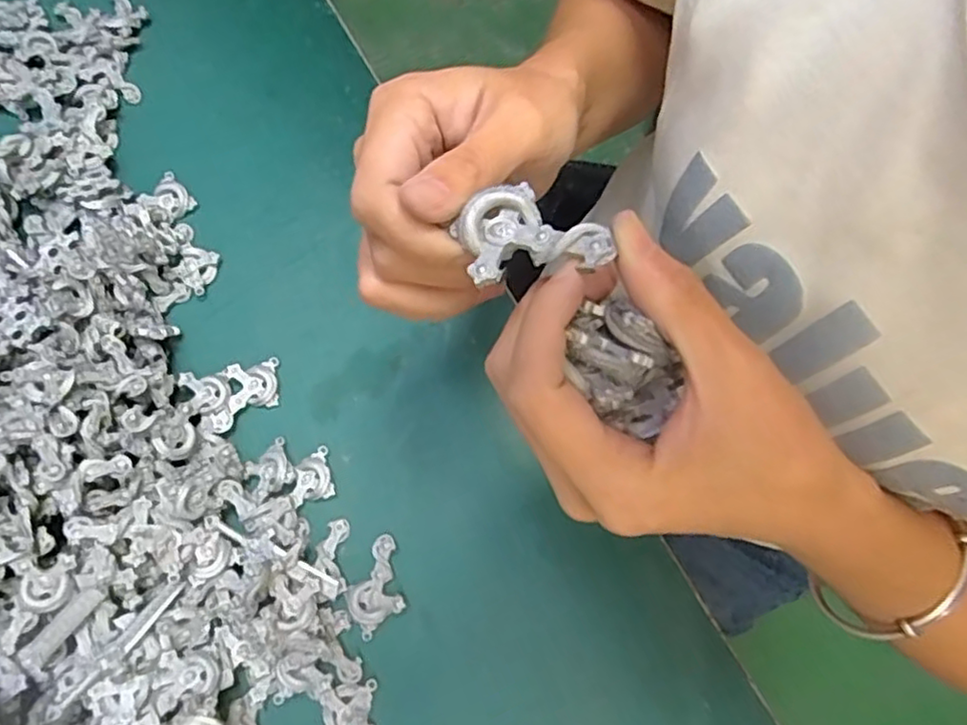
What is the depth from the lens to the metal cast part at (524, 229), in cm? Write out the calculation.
Edges: (463, 249), (604, 226)
Physical size parallel to the image plane: about 3.9 cm
Apparent size = sqrt((604 - 463)^2 + (249 - 226)^2) = 143 px
Focal length: about 670 px
Depth = focal length * physical size / apparent size = 670 * 3.9 / 143 = 18.3 cm
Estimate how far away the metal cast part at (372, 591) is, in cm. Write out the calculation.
Edges: (387, 534), (364, 640)
Physical size parallel to the image plane: about 5.8 cm
Apparent size = sqrt((387 - 364)^2 + (640 - 534)^2) = 108 px
Depth = focal length * physical size / apparent size = 670 * 5.8 / 108 = 36.0 cm
